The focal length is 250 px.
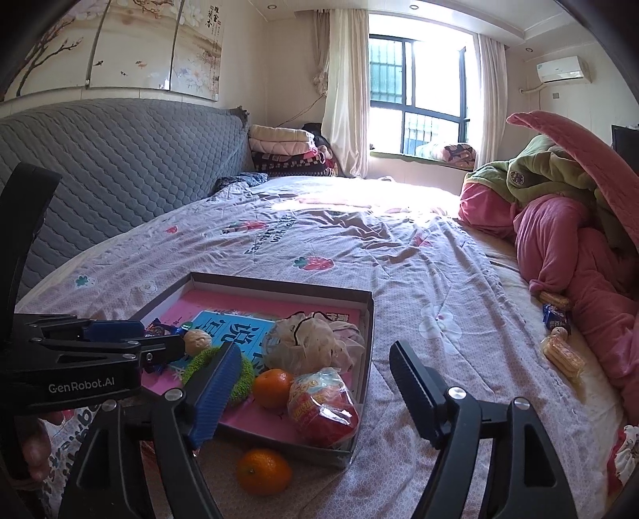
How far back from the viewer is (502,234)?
0.648 m

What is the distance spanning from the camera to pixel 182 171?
99.7cm

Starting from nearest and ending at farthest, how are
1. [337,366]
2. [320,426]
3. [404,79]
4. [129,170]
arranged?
[320,426]
[337,366]
[129,170]
[404,79]

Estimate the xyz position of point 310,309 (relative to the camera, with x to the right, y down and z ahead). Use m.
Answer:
(-0.009, 0.042, 0.342)

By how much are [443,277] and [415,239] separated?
0.163m

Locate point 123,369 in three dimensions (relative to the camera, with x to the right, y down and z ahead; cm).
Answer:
(-8.9, 4.1, 8.2)

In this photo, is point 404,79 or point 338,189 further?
point 404,79

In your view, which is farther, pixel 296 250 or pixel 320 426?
pixel 296 250

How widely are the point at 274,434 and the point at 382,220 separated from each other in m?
0.643

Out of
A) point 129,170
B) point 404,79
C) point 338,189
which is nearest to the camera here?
point 129,170

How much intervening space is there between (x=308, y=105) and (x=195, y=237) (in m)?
2.506

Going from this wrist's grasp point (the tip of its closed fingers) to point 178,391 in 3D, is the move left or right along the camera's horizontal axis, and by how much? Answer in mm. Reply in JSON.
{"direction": "left", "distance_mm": 52}

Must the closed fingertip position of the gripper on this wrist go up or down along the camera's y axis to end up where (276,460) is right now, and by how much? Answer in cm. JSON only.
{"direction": "down", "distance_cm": 8.9}

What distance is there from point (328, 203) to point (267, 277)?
1.692 ft

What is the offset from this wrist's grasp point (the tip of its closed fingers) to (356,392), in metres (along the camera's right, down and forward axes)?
(0.035, 0.067, 0.077)

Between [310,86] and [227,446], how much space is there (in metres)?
3.039

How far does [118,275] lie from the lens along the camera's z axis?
0.404 meters

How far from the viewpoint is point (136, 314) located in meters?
0.273

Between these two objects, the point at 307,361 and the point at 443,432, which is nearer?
the point at 443,432

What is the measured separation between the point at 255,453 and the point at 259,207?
0.788 m

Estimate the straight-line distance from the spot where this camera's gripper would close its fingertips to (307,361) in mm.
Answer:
91

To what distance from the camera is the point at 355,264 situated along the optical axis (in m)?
0.480

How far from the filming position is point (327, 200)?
0.864m

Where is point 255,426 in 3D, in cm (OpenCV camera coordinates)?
(-5.3, 12.8, 18.0)

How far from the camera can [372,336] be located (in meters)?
0.244

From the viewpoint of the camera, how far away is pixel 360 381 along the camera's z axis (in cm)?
21.6

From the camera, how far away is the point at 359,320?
0.316 metres
